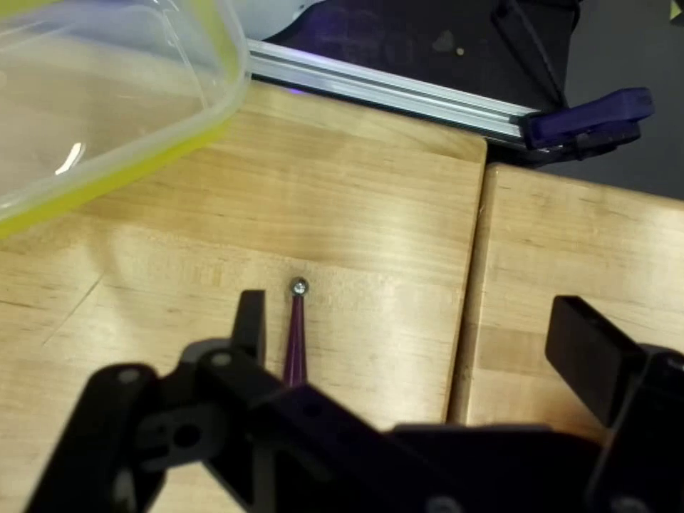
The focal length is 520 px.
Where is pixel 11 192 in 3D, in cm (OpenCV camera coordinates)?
(-17.2, -3.3, 26.4)

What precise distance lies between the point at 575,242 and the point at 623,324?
0.059 meters

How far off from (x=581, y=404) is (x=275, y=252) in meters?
0.207

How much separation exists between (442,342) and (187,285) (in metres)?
0.149

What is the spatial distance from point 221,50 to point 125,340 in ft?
0.515

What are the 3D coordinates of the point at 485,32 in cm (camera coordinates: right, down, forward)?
(11.6, -18.1, 42.9)

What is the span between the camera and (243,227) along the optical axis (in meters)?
0.289

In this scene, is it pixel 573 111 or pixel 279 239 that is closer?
pixel 279 239

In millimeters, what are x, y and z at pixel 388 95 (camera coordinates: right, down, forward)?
(33, -115, 375)

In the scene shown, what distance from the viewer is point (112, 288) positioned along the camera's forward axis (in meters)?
0.272

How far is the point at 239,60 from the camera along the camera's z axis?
0.228 m

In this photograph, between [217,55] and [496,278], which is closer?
[217,55]

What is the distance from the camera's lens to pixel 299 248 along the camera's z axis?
29.4 centimetres

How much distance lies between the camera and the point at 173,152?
0.277 meters

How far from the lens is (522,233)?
32.4 centimetres

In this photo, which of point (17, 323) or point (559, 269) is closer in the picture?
point (17, 323)

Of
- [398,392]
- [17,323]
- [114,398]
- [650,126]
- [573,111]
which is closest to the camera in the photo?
[114,398]

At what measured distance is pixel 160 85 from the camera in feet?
0.936

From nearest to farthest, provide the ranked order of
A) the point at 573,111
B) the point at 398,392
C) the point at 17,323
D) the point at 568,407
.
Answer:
1. the point at 17,323
2. the point at 398,392
3. the point at 568,407
4. the point at 573,111

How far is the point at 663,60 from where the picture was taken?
5.117 ft

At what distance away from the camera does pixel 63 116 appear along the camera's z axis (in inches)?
10.77

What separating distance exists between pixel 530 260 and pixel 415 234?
0.074 metres

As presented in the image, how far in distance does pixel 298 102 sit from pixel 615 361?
0.224m
